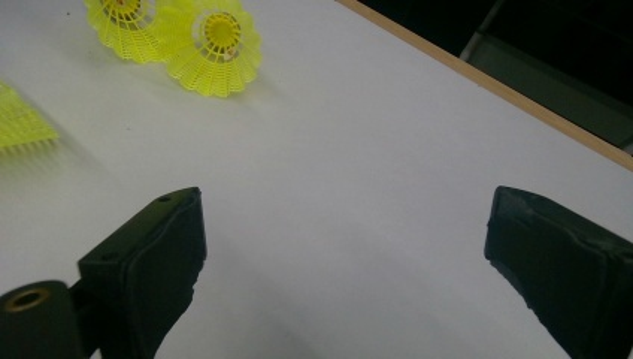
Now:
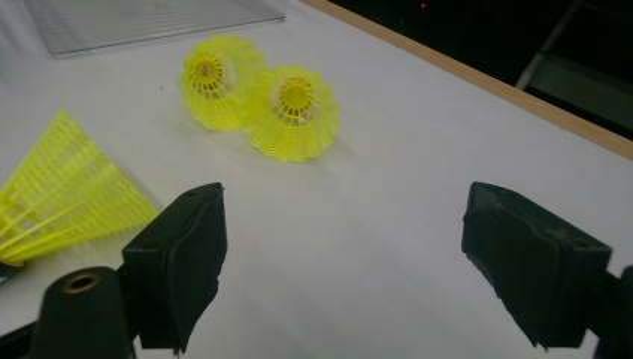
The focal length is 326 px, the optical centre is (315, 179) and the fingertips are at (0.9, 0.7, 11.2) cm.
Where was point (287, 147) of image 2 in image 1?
[210, 82]
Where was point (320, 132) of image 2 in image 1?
[244, 68]
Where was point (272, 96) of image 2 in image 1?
[192, 26]
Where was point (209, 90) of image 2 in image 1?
[126, 20]
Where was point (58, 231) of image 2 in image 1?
out of view
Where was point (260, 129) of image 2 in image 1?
[181, 62]
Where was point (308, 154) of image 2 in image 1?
[231, 89]
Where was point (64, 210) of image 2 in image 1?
out of view
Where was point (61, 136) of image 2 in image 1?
out of view
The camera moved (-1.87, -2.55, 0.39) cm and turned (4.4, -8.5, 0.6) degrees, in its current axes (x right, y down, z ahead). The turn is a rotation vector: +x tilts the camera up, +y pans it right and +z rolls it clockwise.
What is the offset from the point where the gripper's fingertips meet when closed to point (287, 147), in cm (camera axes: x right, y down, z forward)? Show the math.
Match in image 1: (210, 82)
Lens distortion: small
Without the rotation = (210, 82) rotated by (-4.4, 8.5, -0.6) degrees = (262, 112)
Disparity in y = 112 - 147 = -35 px
Pixels from centre = 112 - 179 = -67 px
Depth = (focal length · move down - pixels from centre · move ahead) / disparity = (326 · (-2.55) - (-67) · 0.39) / (-35) = (-831.3 - (-26.13)) / (-35) = -805.17 / (-35) = 23.0 cm
Right of the camera = (x - centre x) · depth / focal length = (287 - 315) · 23.0 / 326 = -2.0 cm
Down from the camera = (y - centre y) · depth / focal length = (147 - 179) · 23.0 / 326 = -2.3 cm
Offset = (right, down, depth) - fingertips = (-2.0, -2.3, 23.0) - (0.9, 0.7, 11.2) = (-2.9, -3.0, 11.8) cm
Is that point where the fingertips would close? no
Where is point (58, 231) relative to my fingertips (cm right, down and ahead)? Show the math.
Match in image 1: out of view, so can't triangulate
Depth by eye ≈ 14.1 cm
Right of the camera ≈ -11.3 cm
Down from the camera ≈ 2.3 cm
Offset = (right, down, depth) - fingertips = (-11.3, 2.3, 14.1) - (0.9, 0.7, 11.2) = (-12.2, 1.6, 2.9) cm
Is that point where the fingertips would close? no
